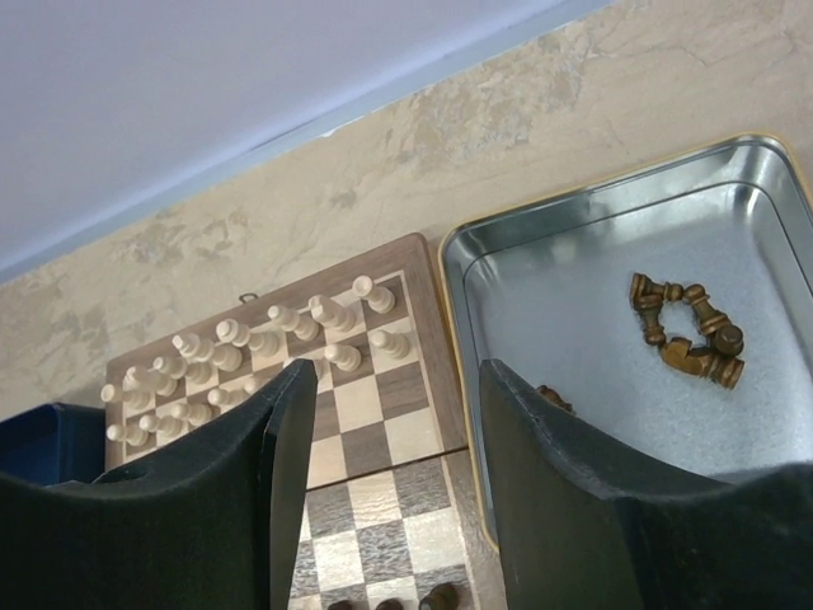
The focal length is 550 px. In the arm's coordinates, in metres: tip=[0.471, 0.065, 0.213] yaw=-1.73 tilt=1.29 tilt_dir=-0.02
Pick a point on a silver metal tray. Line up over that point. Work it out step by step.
Silver metal tray: pixel (704, 221)
Spot straight below the gripper: (546, 449)
Offset right in the image ≈ 0.102 m
Offset up in the image ≈ 0.122 m
Image right, in the arm's axes = (cos(yaw), sin(yaw)) = (cos(-1.73), sin(-1.73)) = (-0.159, -0.987)
Image up, in the arm's axes = (-sin(yaw), cos(yaw)) = (0.987, -0.159)
Move = offset right * image right + offset up * image up = 0.102 * (-0.159, -0.987) + 0.122 * (0.987, -0.159) = (0.104, -0.120) m
Target = tip + move = (0.471, 0.065) + (0.104, -0.120) = (0.575, -0.055) m
Length of the move = sqrt(0.104^2 + (-0.120)^2) = 0.159 m
Lined up to begin with (within 0.02 m)? 0.159 >= 0.02, so no
